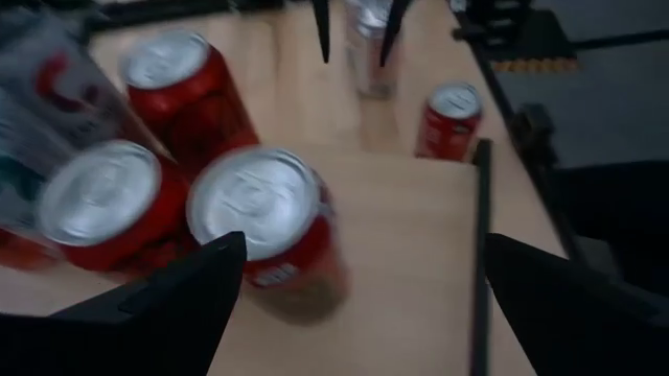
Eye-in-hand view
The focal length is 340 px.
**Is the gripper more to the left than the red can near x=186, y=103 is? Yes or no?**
no

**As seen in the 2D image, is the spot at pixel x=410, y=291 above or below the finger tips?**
In the 2D image, the spot at pixel x=410, y=291 is below the finger tips.

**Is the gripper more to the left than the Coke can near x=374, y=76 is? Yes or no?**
yes

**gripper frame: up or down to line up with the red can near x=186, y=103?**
The gripper should go up.

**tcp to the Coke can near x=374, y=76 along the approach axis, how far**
Around 16.9 in forward.

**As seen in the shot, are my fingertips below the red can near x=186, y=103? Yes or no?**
Yes.

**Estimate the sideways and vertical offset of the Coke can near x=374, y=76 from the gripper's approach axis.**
You'd move 1.7 in right and 1.7 in up.

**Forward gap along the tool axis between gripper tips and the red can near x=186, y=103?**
4.2 in ahead.

